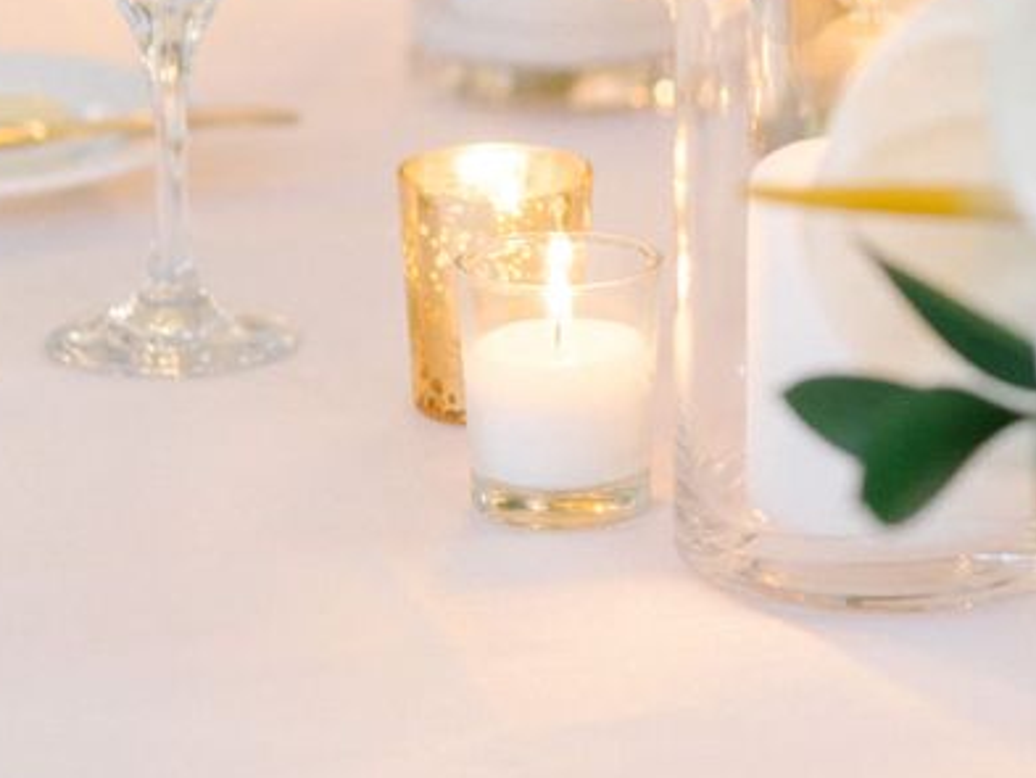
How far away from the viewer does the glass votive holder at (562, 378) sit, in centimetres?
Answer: 157.7 centimetres
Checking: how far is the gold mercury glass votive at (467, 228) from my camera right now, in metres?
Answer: 1.659 metres
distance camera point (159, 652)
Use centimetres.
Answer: 151.1 centimetres
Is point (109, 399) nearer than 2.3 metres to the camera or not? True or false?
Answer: true
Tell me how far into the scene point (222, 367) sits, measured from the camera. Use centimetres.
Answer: 168.1 centimetres
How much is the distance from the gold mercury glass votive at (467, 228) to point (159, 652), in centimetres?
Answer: 18.1 centimetres
